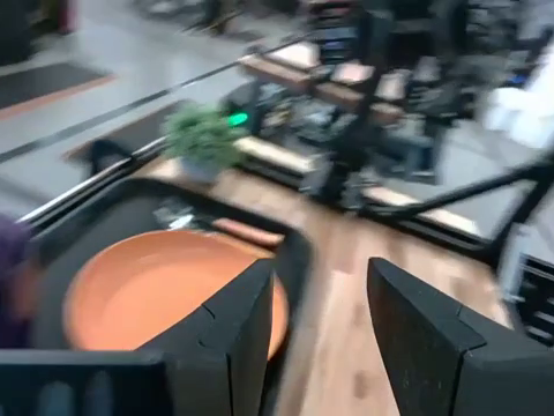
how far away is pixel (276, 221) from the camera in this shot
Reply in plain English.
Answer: Around 673 millimetres.
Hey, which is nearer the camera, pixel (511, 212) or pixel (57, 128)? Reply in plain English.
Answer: I'd say pixel (511, 212).
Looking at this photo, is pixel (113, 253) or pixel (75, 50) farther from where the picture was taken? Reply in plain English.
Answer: That would be pixel (75, 50).
